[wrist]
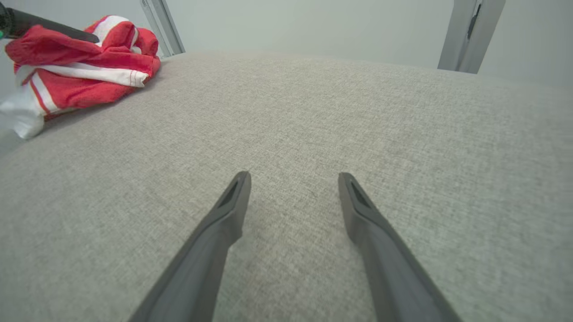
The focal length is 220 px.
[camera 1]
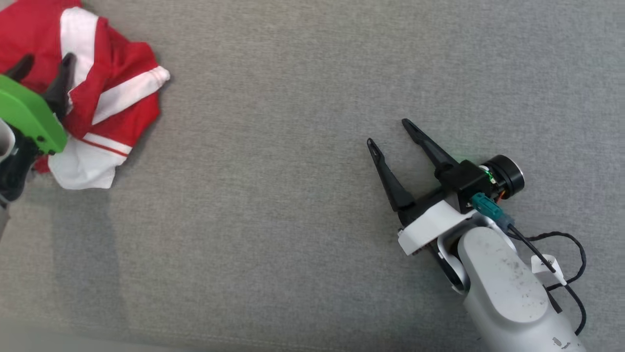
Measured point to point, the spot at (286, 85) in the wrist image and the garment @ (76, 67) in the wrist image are 23.3cm apart.
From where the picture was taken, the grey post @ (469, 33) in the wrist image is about 40.1cm away.
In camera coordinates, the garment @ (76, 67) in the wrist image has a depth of 23.3cm.
